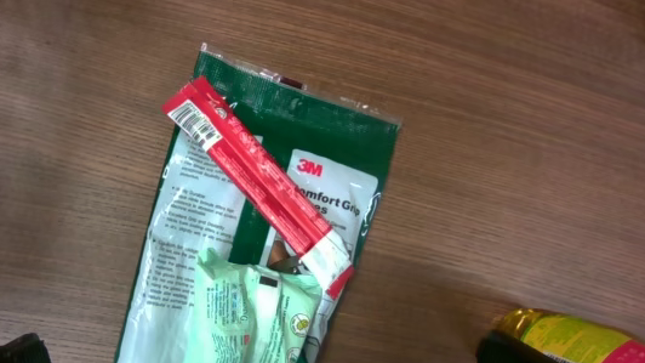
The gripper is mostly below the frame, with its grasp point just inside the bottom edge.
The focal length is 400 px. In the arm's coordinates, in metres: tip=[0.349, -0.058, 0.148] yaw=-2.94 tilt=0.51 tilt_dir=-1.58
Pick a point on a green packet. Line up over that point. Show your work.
Green packet: at (247, 277)
Going straight down, the gripper lands at: (244, 286)
Gap right in the picture ≈ 0.001 m
Gap up in the picture ≈ 0.005 m
Picture right, in the arm's axes = (cos(yaw), sin(yaw)) = (cos(-2.94), sin(-2.94)) = (-0.980, -0.200)
Picture up, in the arm's axes = (-sin(yaw), cos(yaw)) = (0.200, -0.980)
Move = gap right · picture right + gap up · picture up = 0.001 · (-0.980, -0.200) + 0.005 · (0.200, -0.980) = (0.000, -0.005) m
Target = tip + move = (0.349, -0.058) + (0.000, -0.005) = (0.349, -0.063) m
Distance to move = √(0.000² + (-0.005)²) = 0.005 m
Lined up before the move (within 0.02 m)? 0.005 < 0.02, so yes
